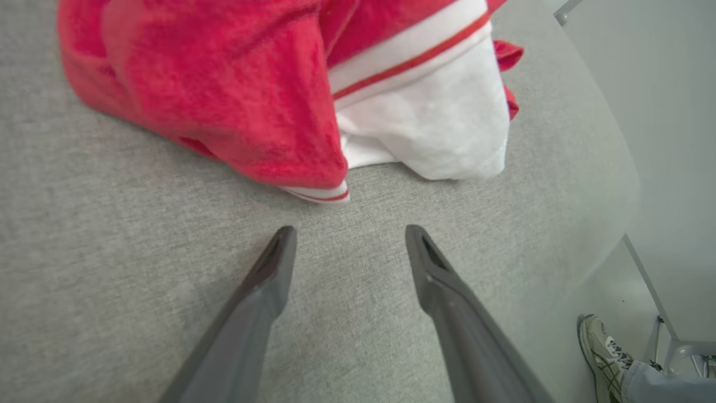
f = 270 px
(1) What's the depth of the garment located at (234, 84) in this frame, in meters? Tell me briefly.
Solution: Roughly 0.067 meters from the viewpoint.
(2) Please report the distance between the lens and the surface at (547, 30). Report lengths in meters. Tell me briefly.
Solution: Maybe 0.348 meters.
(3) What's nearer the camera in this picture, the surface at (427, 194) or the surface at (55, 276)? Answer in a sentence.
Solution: The surface at (55, 276) is closer to the camera.
